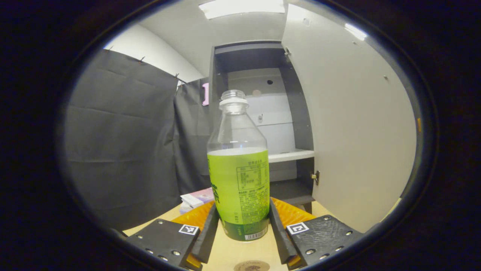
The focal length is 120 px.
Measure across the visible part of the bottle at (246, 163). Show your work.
Physical size ≈ 4.8 cm
Endpoints: (209, 169), (268, 161)
Apparent size = √((268 − 209)² + (169 − 161)²) = 60 px
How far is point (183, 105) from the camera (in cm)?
51.4
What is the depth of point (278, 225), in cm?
6.7
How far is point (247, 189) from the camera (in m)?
0.082
